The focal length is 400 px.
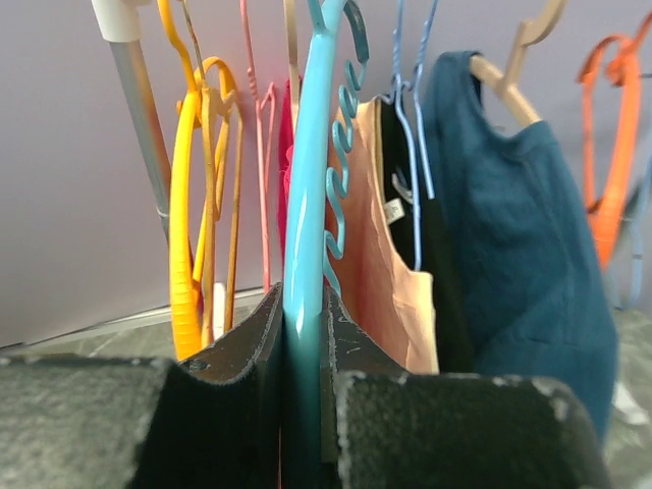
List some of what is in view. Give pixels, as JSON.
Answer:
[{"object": "bare blue hanger", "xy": [307, 204]}]

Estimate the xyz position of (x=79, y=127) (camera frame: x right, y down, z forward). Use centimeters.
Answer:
(-29.6, -14.4, 47.8)

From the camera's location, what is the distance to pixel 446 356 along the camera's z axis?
0.857 feet

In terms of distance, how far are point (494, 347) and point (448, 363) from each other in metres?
0.099

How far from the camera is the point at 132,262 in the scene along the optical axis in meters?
0.650

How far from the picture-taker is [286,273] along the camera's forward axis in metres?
0.117

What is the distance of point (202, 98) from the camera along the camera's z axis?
0.315m

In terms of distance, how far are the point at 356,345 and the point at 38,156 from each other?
556mm

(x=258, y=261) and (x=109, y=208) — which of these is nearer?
(x=109, y=208)

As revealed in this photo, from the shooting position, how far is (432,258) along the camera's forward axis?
277 mm

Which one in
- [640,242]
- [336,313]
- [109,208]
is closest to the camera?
[336,313]

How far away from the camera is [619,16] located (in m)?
0.518

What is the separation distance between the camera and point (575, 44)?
53.1 centimetres

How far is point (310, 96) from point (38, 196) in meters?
0.537

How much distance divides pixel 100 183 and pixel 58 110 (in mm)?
108

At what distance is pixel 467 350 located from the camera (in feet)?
0.861

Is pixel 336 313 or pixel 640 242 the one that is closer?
pixel 336 313

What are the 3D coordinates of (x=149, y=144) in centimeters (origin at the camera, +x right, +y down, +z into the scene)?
(-14.7, -8.6, 33.2)
